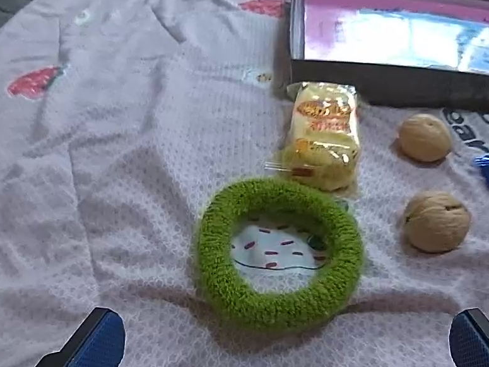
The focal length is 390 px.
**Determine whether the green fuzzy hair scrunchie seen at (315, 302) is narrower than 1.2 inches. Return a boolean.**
False

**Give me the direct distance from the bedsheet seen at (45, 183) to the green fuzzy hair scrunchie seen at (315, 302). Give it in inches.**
7.1

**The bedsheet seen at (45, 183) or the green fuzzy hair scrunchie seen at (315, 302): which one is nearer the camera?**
green fuzzy hair scrunchie

